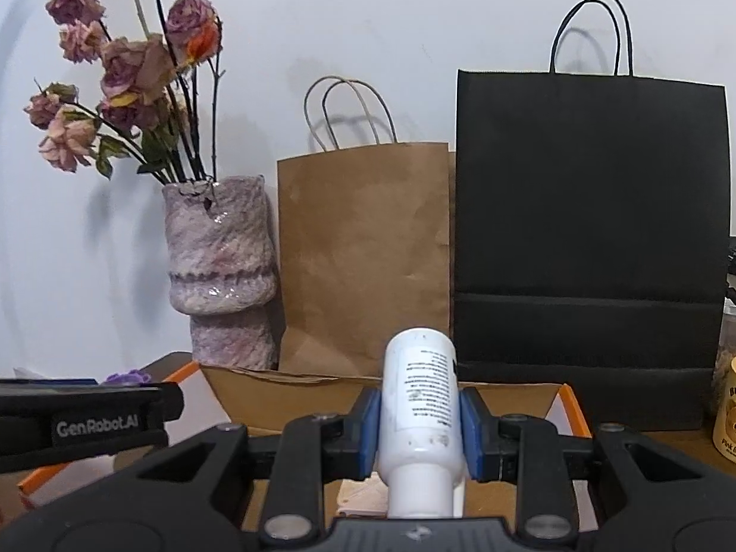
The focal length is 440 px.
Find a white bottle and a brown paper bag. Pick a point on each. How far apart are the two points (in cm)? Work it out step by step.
White bottle: at (420, 430), depth ~ 11.2 cm
Brown paper bag: at (364, 216), depth ~ 45.0 cm
Gap in the image plane ~ 12.9 cm
Depth gap = 45.0 - 11.2 = 33.8 cm
Straight-line distance = sqrt(gap in the image plane**2 + depth gap**2) = sqrt(12.9**2 + 33.8**2) = 36.2 cm
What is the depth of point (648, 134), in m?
0.329
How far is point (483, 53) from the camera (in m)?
0.439
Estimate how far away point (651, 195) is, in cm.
33.8
